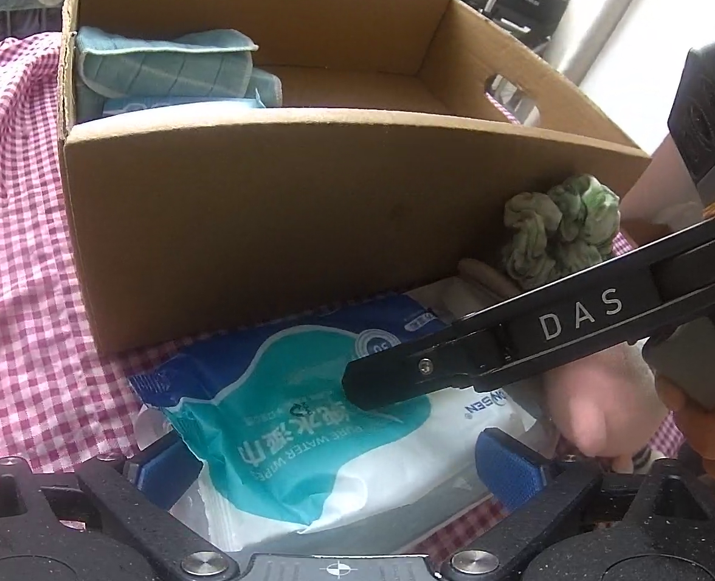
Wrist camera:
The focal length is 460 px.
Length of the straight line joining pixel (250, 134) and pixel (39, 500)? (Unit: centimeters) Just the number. 10.7
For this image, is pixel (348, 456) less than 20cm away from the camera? yep
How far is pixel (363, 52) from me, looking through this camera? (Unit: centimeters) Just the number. 40.9
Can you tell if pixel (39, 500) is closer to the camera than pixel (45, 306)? yep
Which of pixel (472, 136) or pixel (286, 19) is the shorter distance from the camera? pixel (472, 136)
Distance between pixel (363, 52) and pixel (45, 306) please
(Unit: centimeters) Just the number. 36.8
